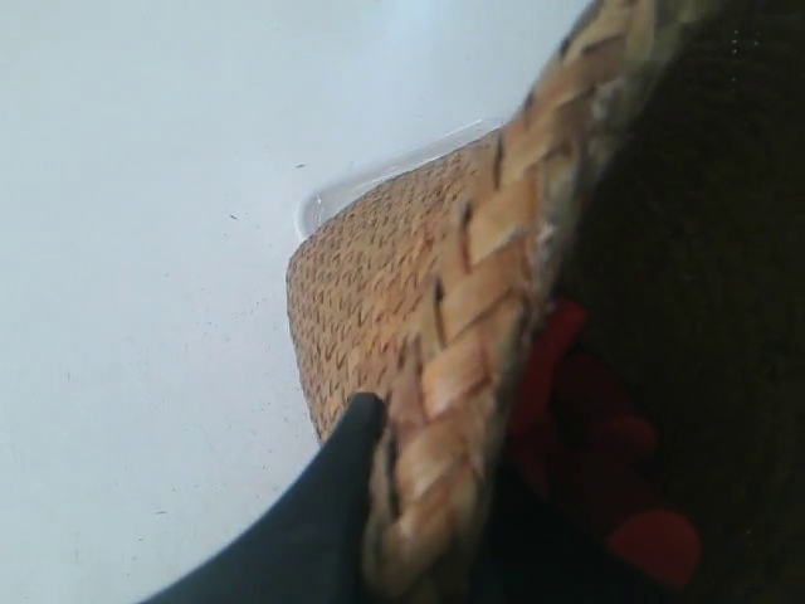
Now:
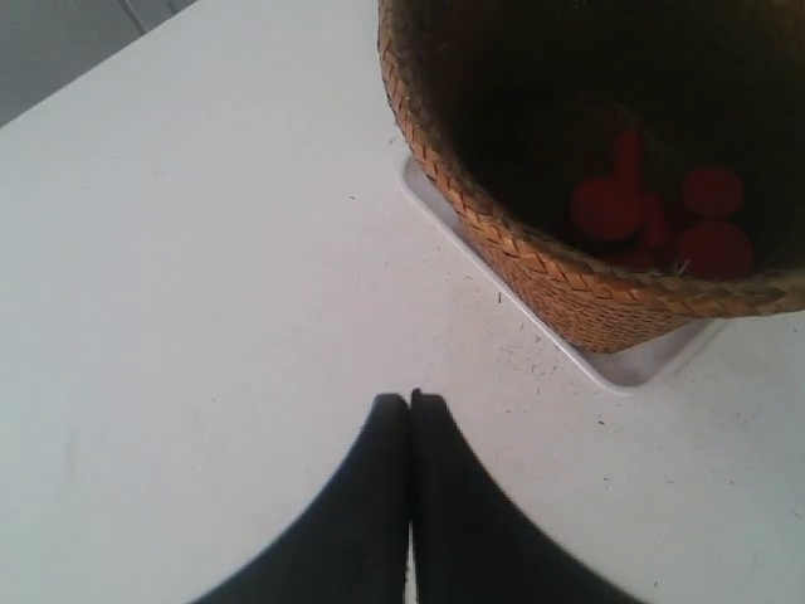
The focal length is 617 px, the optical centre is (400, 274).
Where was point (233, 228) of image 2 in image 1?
[74, 205]
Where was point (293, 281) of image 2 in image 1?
[136, 297]
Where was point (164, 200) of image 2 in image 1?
out of view
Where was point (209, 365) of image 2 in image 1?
out of view
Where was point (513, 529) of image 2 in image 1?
on the gripper
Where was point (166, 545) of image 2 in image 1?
out of view
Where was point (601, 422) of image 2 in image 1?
hidden
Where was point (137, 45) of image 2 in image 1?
out of view
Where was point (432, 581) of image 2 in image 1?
on the gripper
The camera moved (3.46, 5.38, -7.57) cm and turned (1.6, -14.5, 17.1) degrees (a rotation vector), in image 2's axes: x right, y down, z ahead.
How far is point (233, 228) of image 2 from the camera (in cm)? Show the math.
In image 1: (74, 205)
Lens distortion: small
Without the rotation = (74, 205) rotated by (-1.6, 14.5, -17.1) degrees = (249, 296)
Disparity in y = 296 - 228 = 68 px
Pixels from centre = 296 - 274 = 22 px
Depth = (focal length × move down - pixels from centre × move ahead) / disparity = (617 × 5.38 - 22 × (-7.57)) / 68 = (3319.46 - (-166.54)) / 68 = 3486 / 68 = 51.3 cm
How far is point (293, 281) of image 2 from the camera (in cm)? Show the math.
In image 1: (136, 297)
Lens distortion: small
Without the rotation = (136, 297) rotated by (-1.6, 14.5, -17.1) degrees = (323, 361)
Disparity in y = 361 - 281 = 80 px
Pixels from centre = 361 - 274 = 87 px
Depth = (focal length × move down - pixels from centre × move ahead) / disparity = (617 × 5.38 - 87 × (-7.57)) / 80 = (3319.46 - (-658.59)) / 80 = 3978.05 / 80 = 49.7 cm
